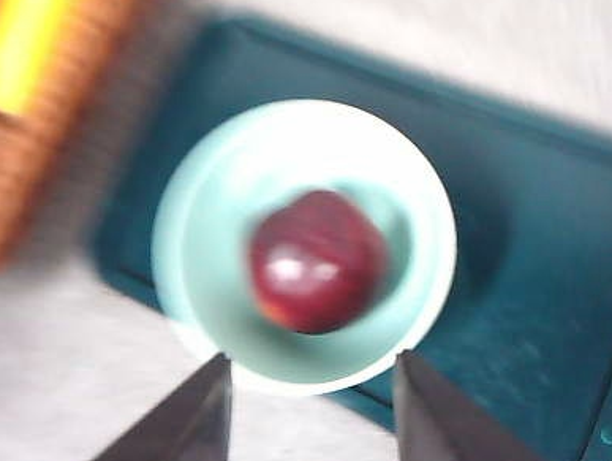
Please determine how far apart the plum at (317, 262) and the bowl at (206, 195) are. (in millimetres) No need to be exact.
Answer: The estimated distance from the bowl at (206, 195) to the plum at (317, 262) is 64 mm.
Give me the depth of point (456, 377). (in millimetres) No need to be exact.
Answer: Seen from the camera, point (456, 377) lies at a depth of 320 mm.
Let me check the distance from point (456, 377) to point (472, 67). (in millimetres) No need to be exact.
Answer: distance from point (456, 377) to point (472, 67) is roughly 153 mm
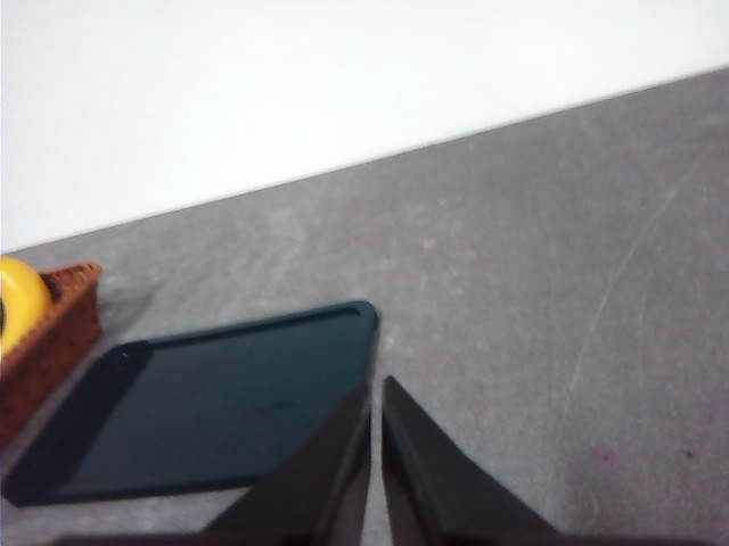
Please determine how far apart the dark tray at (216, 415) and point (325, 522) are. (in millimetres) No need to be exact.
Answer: The estimated distance from point (325, 522) to the dark tray at (216, 415) is 322 mm.
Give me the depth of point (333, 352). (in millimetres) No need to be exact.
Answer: Seen from the camera, point (333, 352) lies at a depth of 388 mm.
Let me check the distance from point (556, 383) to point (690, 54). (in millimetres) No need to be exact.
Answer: distance from point (556, 383) to point (690, 54) is roughly 544 mm
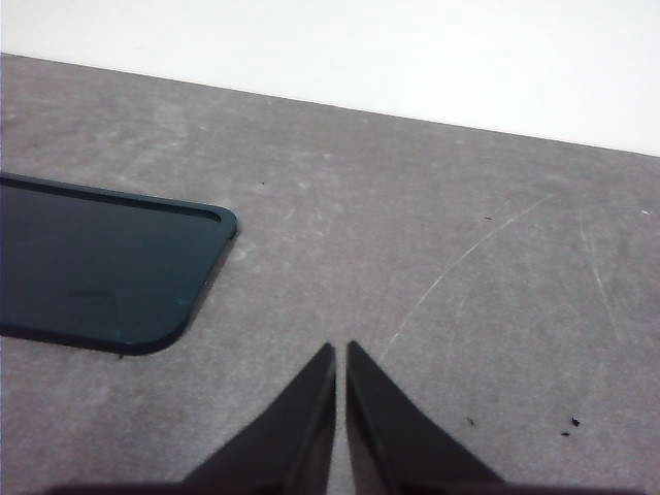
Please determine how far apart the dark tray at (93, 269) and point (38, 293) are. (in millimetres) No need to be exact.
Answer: The estimated distance from point (38, 293) to the dark tray at (93, 269) is 35 mm.
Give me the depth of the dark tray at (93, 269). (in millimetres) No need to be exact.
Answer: Seen from the camera, the dark tray at (93, 269) lies at a depth of 311 mm.
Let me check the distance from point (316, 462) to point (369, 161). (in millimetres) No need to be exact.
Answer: distance from point (316, 462) to point (369, 161) is roughly 477 mm
